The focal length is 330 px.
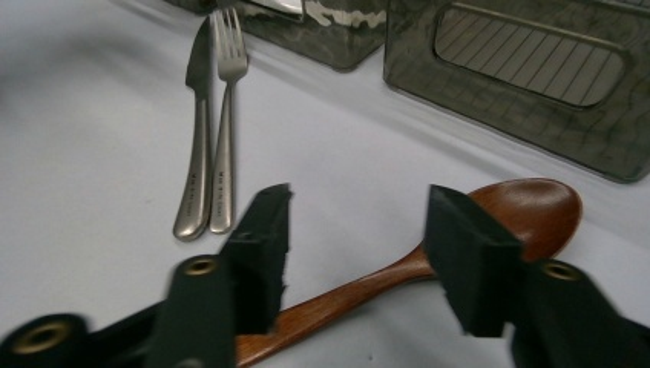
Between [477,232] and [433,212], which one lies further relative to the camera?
[433,212]

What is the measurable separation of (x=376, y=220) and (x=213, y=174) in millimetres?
96

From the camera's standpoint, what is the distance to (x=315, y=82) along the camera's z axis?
0.774 ft

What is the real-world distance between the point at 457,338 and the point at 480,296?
6.8 cm

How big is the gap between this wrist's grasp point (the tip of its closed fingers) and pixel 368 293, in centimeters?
4.4

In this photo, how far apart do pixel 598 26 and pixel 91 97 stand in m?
0.318

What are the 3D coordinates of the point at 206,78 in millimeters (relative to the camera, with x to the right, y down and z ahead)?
(-89, -79, 250)

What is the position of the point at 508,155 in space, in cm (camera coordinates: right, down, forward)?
(9.8, -1.5, 17.8)

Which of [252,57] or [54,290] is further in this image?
[252,57]

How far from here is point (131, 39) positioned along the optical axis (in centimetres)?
31.1

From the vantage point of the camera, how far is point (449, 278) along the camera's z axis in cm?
8.3

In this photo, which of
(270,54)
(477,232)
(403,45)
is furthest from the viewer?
(270,54)

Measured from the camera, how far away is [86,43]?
0.315 meters

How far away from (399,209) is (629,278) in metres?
0.095

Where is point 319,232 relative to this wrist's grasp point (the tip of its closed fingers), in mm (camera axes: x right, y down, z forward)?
(-11, 17, 49)

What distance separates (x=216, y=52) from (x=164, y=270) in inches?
7.33

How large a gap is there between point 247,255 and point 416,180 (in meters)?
0.123

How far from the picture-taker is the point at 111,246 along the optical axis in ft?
0.562

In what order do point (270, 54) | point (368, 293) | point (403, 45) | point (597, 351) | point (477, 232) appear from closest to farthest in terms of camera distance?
point (597, 351)
point (477, 232)
point (368, 293)
point (403, 45)
point (270, 54)

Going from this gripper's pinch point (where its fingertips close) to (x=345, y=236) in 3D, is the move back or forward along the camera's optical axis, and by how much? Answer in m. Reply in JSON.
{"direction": "forward", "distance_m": 0.046}

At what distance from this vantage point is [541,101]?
161 mm

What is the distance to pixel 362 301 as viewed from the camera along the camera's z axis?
0.440 ft

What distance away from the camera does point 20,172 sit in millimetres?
215

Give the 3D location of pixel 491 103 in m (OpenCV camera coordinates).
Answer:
(0.090, -0.043, 0.179)

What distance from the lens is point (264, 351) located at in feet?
0.428

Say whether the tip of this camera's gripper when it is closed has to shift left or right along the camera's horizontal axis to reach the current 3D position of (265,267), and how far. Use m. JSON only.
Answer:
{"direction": "left", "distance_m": 0.021}

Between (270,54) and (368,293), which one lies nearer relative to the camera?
(368,293)
